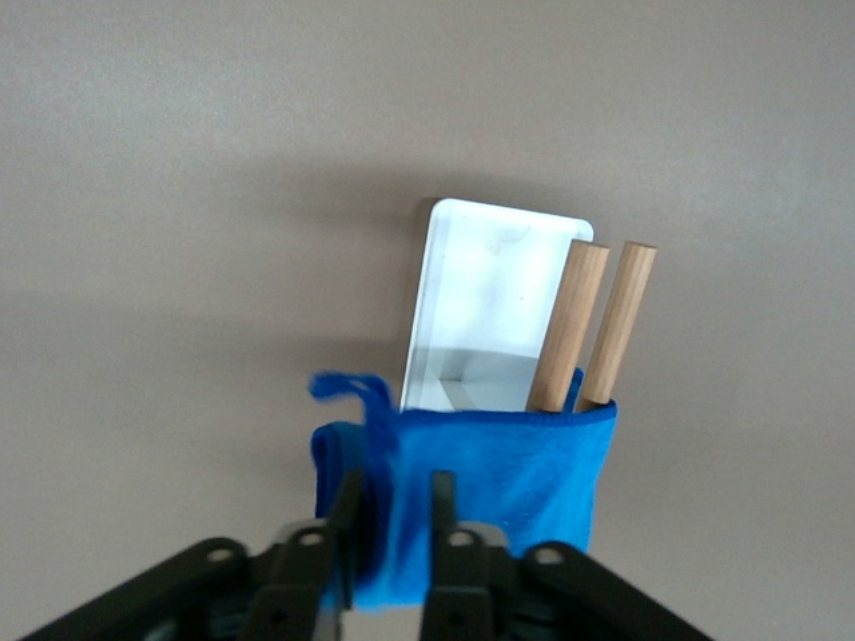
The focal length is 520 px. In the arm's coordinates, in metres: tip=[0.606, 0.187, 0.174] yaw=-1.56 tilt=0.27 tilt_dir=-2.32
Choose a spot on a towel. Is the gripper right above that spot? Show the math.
Towel: at (527, 468)
Spot straight below the gripper: (399, 521)
Offset right in the picture: about 0.047 m
Offset up in the picture: about 0.005 m
Picture right, in the arm's axes = (cos(yaw), sin(yaw)) = (cos(-1.56), sin(-1.56)) = (0.011, -1.000)
Picture up, in the arm's axes = (-sin(yaw), cos(yaw)) = (1.000, 0.011)
Move = offset right * picture right + offset up * picture up = 0.047 * (0.011, -1.000) + 0.005 * (1.000, 0.011) = (0.006, -0.047) m
Target = tip + move = (0.606, 0.187) + (0.006, -0.047) = (0.612, 0.140) m
Distance to move = sqrt(0.006^2 + (-0.047)^2) = 0.047 m
Lined up (within 0.02 m)? 0.047 >= 0.02, so no
